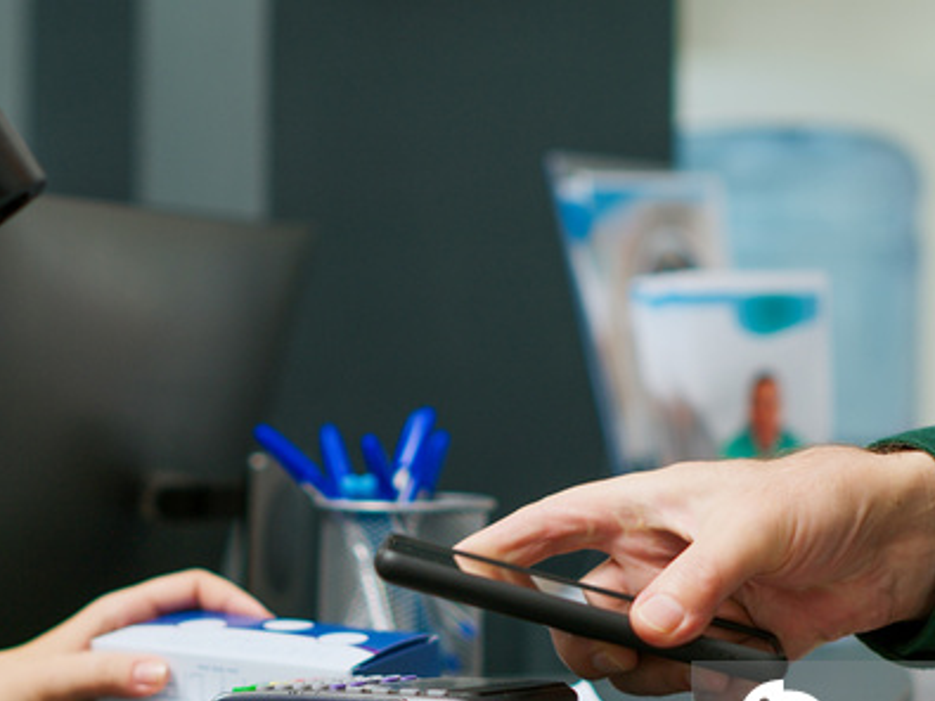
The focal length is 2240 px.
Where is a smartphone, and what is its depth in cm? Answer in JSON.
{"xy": [569, 607], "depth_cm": 80.1}
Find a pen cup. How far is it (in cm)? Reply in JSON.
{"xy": [391, 600], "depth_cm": 104.0}
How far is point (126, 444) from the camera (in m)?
1.07
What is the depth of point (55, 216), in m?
1.03
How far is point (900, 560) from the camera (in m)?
0.90
